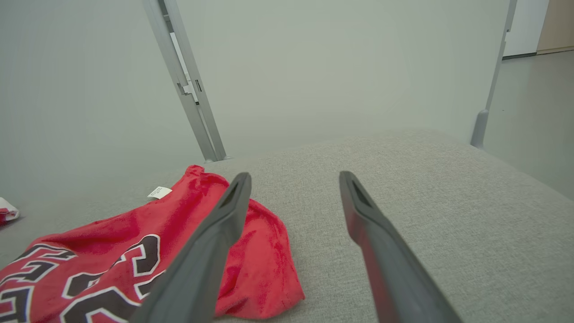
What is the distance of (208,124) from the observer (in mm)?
713

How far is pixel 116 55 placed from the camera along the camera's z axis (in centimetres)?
59.9

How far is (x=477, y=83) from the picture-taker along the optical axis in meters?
0.711

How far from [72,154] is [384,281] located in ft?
3.251

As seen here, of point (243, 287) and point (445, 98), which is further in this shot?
point (445, 98)

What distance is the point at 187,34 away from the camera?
1.943ft

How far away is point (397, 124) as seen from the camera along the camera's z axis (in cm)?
75.8

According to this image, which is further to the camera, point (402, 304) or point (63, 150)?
point (63, 150)

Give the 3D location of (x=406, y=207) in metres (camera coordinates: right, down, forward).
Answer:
(0.142, 0.055, 0.260)

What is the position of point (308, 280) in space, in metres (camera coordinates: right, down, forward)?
(0.020, 0.109, 0.201)

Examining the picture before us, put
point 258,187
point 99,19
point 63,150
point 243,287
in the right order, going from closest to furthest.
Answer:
point 243,287 < point 258,187 < point 99,19 < point 63,150

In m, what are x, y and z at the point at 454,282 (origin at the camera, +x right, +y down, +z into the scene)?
(0.141, 0.102, 0.181)

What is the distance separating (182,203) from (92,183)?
0.749 metres

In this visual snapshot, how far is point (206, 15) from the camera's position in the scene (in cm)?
57.5

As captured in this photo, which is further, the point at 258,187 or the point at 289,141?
the point at 289,141

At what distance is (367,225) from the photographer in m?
0.077

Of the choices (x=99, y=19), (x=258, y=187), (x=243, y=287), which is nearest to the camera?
(x=243, y=287)

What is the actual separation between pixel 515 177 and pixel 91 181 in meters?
1.102

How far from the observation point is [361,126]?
75.2cm

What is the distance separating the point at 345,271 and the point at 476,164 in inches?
10.48

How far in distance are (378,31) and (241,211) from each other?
715 mm

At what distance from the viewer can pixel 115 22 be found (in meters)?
0.564

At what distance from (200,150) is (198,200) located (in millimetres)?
489
